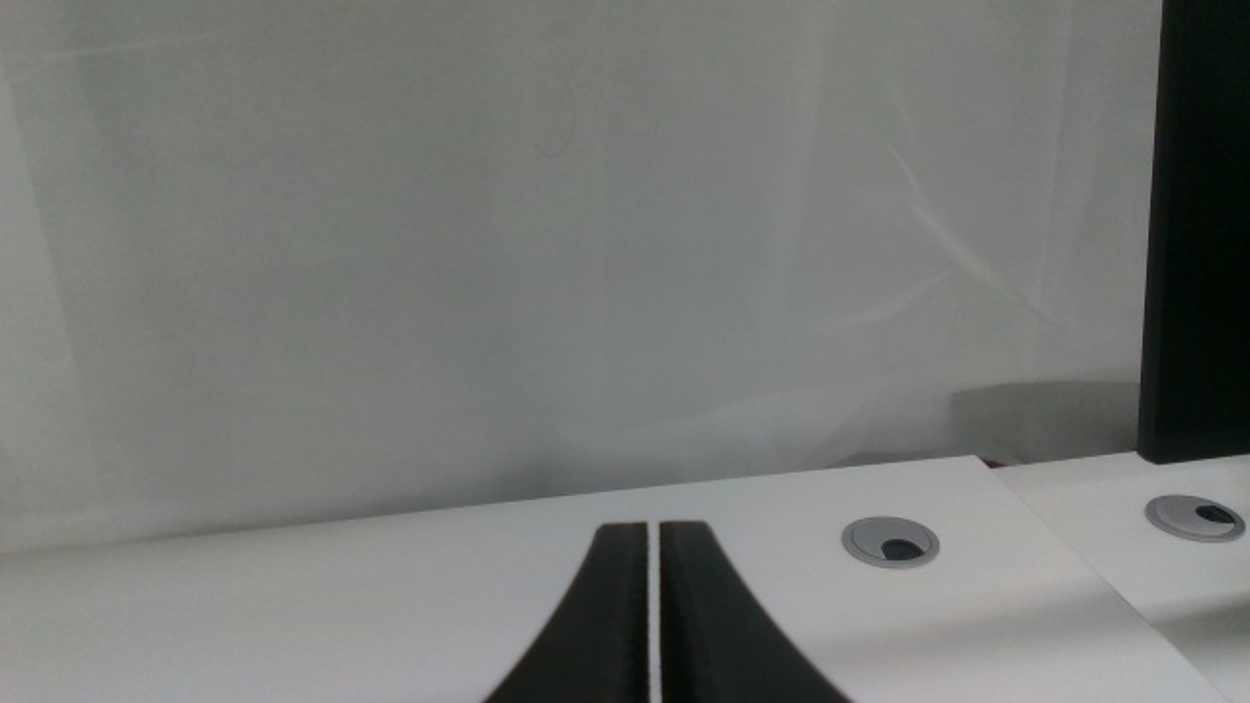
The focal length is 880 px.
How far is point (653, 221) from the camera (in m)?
0.585
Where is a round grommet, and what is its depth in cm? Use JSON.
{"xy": [891, 543], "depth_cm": 53.2}
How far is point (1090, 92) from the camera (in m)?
0.622
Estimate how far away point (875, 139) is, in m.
0.601
